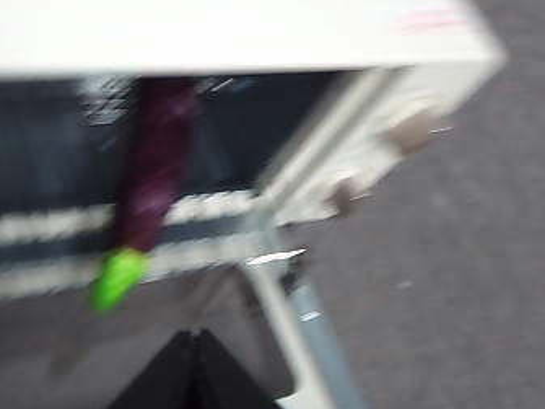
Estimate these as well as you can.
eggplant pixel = (156,158)
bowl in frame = no
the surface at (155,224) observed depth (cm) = 38
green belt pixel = no green belt visible
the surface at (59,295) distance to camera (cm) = 45
